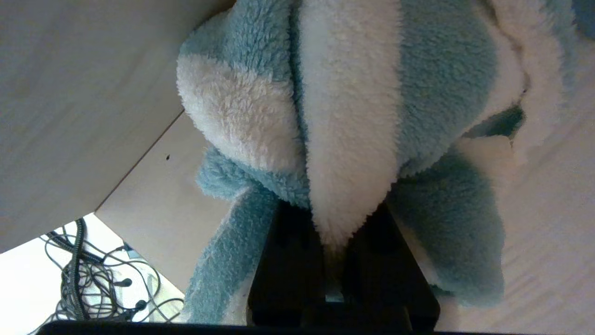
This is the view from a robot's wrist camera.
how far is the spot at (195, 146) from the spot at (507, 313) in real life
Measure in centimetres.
Looks like 27.0 cm.
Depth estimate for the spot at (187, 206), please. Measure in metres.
0.217 m, roughly.
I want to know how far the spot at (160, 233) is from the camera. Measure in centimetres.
Depth: 21.9 cm.
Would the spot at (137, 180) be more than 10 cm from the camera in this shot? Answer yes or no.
yes
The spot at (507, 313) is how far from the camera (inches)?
Depth: 9.2 in.
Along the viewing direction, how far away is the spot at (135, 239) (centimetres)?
Its depth is about 21.9 cm.
